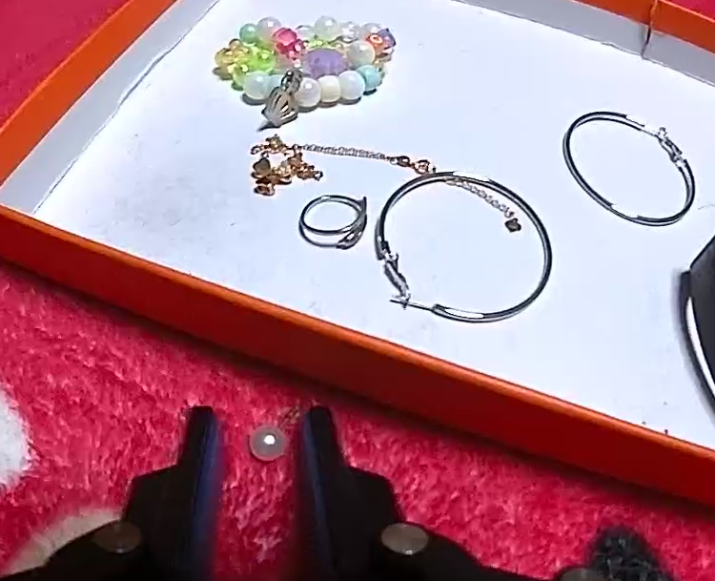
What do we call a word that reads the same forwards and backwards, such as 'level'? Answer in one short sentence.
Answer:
Such a word is called a palindrome.
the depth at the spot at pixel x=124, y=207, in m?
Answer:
0.158 meters.
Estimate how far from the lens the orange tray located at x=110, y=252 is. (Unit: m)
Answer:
0.113 meters.
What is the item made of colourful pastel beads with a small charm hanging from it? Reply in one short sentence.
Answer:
It is a beaded bracelet.
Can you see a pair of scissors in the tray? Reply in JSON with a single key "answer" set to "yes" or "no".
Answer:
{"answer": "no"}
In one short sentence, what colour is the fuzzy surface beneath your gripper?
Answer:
The fuzzy surface is mostly pinkish red.
